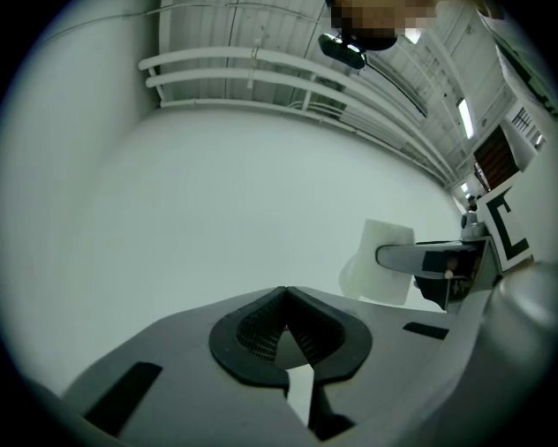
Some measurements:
How far does the spot at pixel <291, 221> lie from the point of view of this shot? Answer in mm. Leave out the unit. Answer: 511
How far does the spot at pixel <224, 105> lie from the point of view of this shot? Answer in mm. Leave out the unit. Answer: 922
How far does the spot at pixel <348, 117> lie from the point of view of this shot? Answer in mm. Leave out the unit. Answer: 1069
How far does the spot at pixel <208, 201> lie from the point of view of this shot? Answer in mm. Leave out the unit. Answer: 466
